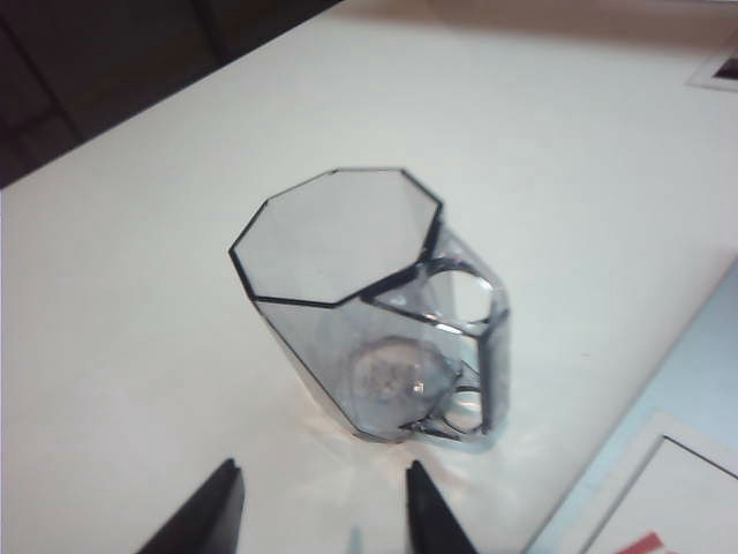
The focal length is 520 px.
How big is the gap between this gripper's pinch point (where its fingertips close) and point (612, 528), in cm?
12.4

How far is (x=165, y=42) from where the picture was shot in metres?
2.171

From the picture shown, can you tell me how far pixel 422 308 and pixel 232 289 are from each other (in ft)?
0.689

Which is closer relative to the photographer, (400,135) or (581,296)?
(581,296)

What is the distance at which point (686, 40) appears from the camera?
0.434 m

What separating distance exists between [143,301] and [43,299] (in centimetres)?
9.3

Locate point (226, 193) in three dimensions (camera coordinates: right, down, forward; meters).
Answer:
(-0.124, -0.068, 0.435)

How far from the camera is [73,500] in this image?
0.839 ft

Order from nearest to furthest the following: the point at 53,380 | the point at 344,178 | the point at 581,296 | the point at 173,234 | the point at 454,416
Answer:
the point at 344,178 < the point at 454,416 < the point at 581,296 < the point at 53,380 < the point at 173,234

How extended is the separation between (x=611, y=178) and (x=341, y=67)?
0.344 m

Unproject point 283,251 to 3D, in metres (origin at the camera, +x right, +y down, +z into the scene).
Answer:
(-0.037, -0.010, 0.208)

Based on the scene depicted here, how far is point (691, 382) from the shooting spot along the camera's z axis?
20.1cm

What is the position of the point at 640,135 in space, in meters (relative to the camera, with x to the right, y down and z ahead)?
(0.179, -0.094, 0.356)

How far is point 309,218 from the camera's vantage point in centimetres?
21.7

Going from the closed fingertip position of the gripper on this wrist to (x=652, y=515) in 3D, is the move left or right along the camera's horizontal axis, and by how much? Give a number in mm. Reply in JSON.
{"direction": "right", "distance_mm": 99}

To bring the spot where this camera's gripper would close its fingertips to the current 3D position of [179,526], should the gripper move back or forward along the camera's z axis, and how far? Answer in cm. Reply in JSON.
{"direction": "back", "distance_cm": 1.8}

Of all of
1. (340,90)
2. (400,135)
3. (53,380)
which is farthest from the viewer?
(340,90)

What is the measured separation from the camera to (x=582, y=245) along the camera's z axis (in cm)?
29.7

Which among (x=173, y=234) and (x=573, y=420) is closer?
(x=573, y=420)

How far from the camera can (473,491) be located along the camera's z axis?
21.3 centimetres

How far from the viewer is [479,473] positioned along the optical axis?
218mm

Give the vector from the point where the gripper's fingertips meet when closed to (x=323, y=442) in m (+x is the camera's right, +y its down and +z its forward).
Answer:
(-0.015, 0.041, 0.150)

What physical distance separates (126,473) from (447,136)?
31.5 cm

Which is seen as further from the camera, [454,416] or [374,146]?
[374,146]

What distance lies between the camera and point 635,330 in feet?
0.816

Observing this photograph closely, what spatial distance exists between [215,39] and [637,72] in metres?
2.346

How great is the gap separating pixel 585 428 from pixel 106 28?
227.0cm
